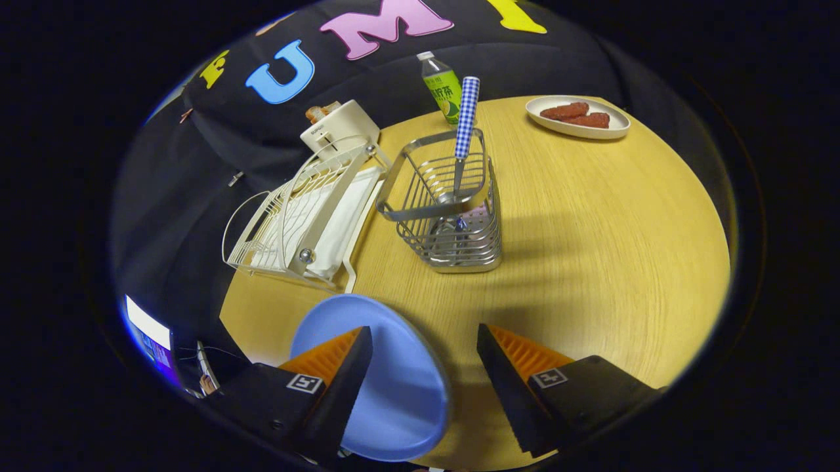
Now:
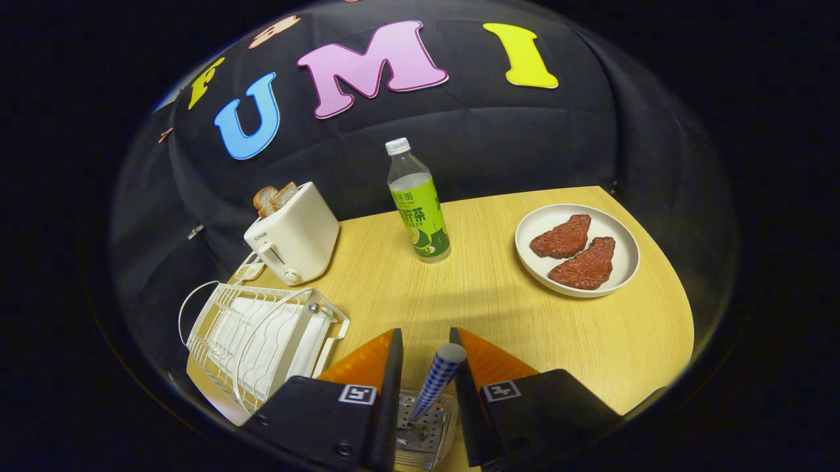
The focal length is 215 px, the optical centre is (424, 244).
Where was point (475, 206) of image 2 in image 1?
[495, 103]
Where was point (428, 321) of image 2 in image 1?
hidden
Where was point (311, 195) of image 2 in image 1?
[355, 105]
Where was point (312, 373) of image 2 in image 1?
[361, 214]
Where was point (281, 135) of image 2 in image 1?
[317, 77]
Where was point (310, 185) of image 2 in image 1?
[352, 101]
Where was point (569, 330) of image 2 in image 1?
[580, 154]
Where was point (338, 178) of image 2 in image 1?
[375, 99]
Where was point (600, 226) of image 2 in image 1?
[597, 109]
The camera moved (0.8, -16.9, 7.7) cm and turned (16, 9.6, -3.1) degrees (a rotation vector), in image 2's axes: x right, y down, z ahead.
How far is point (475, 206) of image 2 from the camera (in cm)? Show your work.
In image 1: (495, 103)
Lens distortion: too large to triangulate
Depth by eye ≈ 43.5 cm
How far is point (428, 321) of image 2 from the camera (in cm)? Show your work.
In image 1: hidden, so can't triangulate
Depth by eye ≈ 25.2 cm
